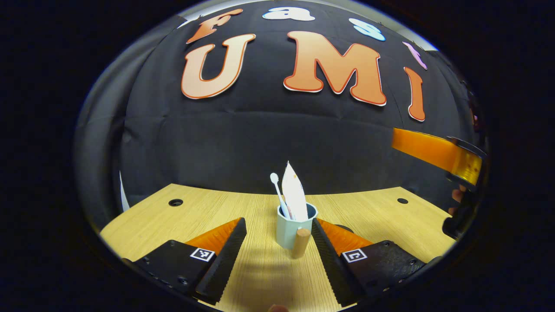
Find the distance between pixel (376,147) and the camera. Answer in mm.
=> 433 millimetres.
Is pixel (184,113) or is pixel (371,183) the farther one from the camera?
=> Pixel (371,183).
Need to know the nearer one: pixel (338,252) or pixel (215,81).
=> Pixel (338,252).
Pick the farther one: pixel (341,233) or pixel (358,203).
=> Pixel (358,203).
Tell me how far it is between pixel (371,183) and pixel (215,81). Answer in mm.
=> 759 millimetres.
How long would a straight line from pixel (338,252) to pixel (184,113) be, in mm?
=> 591 millimetres.
